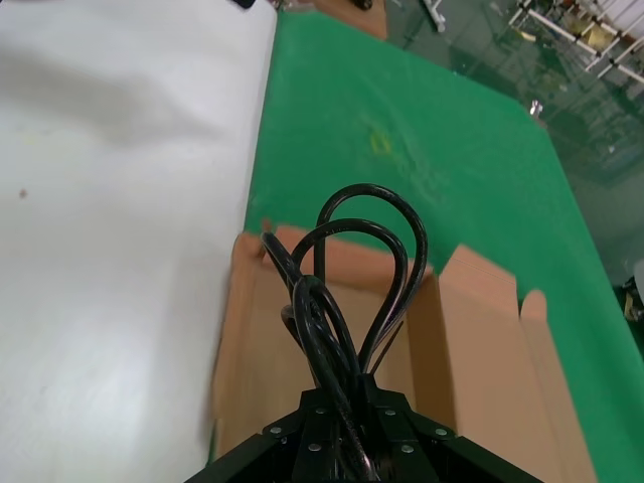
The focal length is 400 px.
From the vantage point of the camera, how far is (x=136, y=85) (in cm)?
45.3

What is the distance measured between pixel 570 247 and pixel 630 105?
426.7 cm

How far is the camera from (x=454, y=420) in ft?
1.114

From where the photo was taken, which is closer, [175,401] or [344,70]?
[175,401]

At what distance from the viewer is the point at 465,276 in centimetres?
43.9

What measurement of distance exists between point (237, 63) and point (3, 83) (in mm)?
269

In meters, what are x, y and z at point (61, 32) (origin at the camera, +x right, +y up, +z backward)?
(-0.302, 0.243, -0.448)

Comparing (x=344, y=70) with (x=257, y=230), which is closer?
(x=257, y=230)

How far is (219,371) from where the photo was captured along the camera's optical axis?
0.292 meters

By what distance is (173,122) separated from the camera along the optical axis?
1.465 feet

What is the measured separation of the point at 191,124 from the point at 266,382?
303 mm

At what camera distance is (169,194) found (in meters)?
0.398

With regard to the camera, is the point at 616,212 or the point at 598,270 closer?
the point at 598,270

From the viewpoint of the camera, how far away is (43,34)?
1.431ft

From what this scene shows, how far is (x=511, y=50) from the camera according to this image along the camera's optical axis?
3.297 m

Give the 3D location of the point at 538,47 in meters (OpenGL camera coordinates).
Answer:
(1.978, 1.807, -3.592)

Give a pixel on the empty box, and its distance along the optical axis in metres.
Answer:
(472,373), 0.383 metres

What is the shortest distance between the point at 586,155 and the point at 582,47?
5.275 feet
